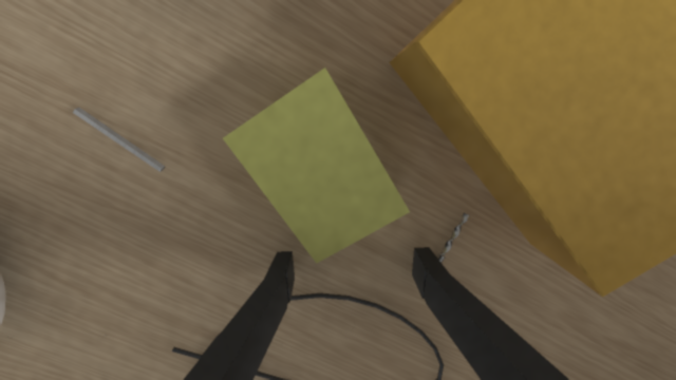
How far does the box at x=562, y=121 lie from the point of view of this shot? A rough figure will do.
9 cm
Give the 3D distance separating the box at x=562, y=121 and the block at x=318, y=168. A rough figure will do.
9 cm
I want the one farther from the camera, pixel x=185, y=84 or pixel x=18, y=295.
Pixel x=18, y=295
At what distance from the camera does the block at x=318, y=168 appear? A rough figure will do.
12 cm
